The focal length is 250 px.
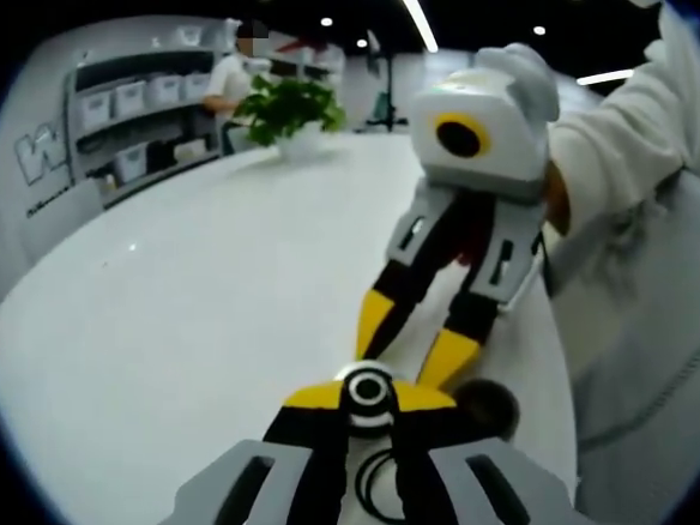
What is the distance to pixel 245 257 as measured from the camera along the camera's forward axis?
0.907 ft

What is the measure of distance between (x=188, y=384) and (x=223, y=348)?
4.0 cm

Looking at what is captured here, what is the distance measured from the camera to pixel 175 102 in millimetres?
1361

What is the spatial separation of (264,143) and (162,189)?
1.344 ft

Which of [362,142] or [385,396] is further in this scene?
[362,142]

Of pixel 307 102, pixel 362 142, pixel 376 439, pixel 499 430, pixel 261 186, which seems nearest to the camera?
pixel 499 430

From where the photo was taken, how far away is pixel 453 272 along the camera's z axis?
0.237 metres

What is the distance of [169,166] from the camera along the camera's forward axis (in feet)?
5.523

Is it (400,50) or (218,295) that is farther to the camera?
(400,50)

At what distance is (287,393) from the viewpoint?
138 millimetres

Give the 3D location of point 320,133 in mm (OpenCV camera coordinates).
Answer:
(-100, -421, 756)

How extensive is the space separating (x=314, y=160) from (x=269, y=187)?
0.320 m

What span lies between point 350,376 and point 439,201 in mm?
116

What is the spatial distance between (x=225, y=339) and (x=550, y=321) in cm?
27.1

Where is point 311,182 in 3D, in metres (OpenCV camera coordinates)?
(-0.085, -0.172, 0.528)

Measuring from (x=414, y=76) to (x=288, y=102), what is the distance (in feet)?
15.514

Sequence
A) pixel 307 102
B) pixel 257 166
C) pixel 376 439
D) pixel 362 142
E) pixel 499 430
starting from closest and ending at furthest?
pixel 499 430 < pixel 376 439 < pixel 307 102 < pixel 257 166 < pixel 362 142

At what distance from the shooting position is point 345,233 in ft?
1.032

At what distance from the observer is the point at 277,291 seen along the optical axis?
222 mm

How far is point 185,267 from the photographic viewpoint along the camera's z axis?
0.261 metres

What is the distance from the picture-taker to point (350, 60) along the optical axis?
12.523 ft

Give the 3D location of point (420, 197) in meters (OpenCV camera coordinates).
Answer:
(0.046, -0.043, 0.159)

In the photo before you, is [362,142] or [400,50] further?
[400,50]
